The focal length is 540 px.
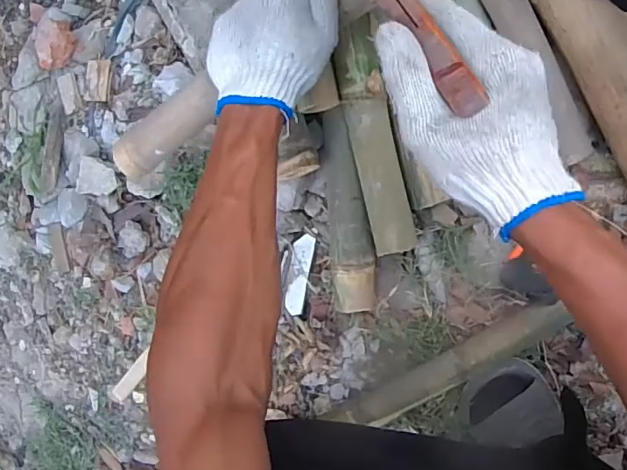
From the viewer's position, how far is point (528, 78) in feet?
0.91

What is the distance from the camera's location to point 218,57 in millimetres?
423

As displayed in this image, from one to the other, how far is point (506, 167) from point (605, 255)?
0.243 feet

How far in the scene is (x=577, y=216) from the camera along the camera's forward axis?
277 mm

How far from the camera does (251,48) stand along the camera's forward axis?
0.40 m

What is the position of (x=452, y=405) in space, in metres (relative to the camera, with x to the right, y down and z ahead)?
(0.148, 0.197, 0.580)

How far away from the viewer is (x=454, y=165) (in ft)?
0.95

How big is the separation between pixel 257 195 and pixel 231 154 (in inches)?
1.39

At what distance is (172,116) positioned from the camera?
46.9cm

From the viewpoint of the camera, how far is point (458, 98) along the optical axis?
0.909 feet

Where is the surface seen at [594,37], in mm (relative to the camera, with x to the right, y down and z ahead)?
(249, -181, 418)

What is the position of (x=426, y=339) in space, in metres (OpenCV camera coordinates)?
(0.120, 0.115, 0.577)

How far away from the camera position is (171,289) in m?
0.33

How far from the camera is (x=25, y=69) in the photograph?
672mm
